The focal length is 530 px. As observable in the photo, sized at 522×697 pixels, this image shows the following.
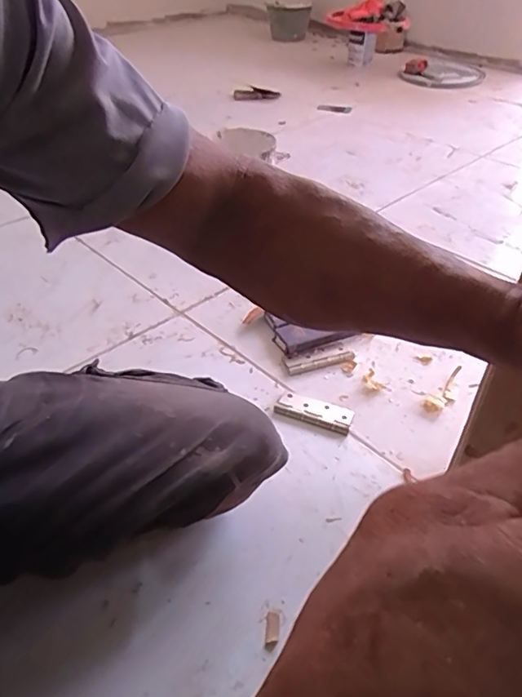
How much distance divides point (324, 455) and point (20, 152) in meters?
0.505

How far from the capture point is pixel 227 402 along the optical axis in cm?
54.6

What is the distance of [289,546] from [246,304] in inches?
17.72

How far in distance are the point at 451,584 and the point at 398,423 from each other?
653 millimetres

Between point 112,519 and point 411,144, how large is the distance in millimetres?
1550

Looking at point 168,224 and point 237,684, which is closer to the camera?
point 168,224

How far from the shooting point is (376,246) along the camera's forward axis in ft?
1.012

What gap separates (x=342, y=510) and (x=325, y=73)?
2.026 m

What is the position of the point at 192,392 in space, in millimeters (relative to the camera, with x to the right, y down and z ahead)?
(-69, 45, 537)

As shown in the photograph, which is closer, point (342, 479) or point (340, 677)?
point (340, 677)

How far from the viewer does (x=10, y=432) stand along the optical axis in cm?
43.7

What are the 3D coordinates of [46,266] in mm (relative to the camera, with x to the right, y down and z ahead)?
(-404, -155, 1004)

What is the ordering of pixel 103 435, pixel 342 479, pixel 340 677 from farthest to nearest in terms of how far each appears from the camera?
pixel 342 479, pixel 103 435, pixel 340 677

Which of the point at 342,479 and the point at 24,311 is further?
the point at 24,311

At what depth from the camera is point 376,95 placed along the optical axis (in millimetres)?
2014

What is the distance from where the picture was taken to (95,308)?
91.8cm

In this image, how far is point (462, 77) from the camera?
212.3cm

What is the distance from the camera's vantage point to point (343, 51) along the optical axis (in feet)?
8.172

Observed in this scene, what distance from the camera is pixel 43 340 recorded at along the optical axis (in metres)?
0.847

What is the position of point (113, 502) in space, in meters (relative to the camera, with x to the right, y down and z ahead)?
(-0.128, 0.133, 0.461)

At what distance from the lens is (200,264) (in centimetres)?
36.6

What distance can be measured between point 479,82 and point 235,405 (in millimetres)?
2095

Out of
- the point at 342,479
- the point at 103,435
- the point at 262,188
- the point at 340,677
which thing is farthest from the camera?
the point at 342,479
